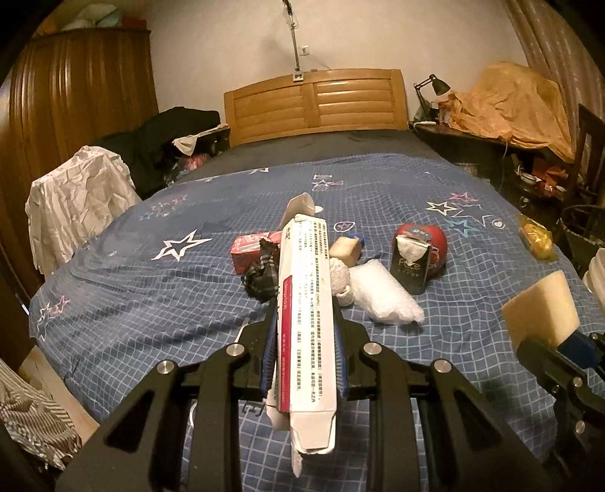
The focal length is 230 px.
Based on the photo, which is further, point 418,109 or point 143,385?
point 418,109

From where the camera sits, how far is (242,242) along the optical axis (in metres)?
0.36

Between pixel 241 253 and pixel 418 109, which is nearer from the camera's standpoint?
pixel 241 253

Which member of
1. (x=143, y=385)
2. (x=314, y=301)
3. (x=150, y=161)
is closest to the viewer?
(x=143, y=385)

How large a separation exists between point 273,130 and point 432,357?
1.96 m

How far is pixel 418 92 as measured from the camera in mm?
1375

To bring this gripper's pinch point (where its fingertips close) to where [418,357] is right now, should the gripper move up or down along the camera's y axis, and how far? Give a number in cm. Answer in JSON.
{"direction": "down", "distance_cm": 7.1}

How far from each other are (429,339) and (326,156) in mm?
980

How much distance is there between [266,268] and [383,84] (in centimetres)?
185.6

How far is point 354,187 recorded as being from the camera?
2.005 ft

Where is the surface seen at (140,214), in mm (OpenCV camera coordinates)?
(-652, -138, 743)

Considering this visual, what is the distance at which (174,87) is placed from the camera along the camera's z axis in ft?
5.38

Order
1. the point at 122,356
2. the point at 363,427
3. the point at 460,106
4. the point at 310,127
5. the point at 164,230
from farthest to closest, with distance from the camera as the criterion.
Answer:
the point at 310,127
the point at 460,106
the point at 164,230
the point at 122,356
the point at 363,427

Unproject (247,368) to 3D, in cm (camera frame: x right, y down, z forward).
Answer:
(-2.0, 4.1, 7.1)

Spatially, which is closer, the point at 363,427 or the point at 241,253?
the point at 363,427

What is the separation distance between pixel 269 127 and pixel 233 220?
5.039ft

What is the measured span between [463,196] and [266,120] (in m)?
1.73

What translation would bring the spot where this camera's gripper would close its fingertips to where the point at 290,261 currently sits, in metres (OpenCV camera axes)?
(-0.007, -0.029, -0.017)

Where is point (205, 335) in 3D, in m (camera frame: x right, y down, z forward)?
(-0.119, 0.103, 0.246)

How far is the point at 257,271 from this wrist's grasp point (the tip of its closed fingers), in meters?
0.17

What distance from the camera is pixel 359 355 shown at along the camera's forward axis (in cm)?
7.5

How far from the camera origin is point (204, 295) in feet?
1.05

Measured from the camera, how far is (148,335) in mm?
231

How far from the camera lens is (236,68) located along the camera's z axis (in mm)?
1522

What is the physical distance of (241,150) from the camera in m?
1.59

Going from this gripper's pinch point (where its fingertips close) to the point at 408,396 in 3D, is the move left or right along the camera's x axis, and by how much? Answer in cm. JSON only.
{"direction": "right", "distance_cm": 3.0}

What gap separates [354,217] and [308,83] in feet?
5.42
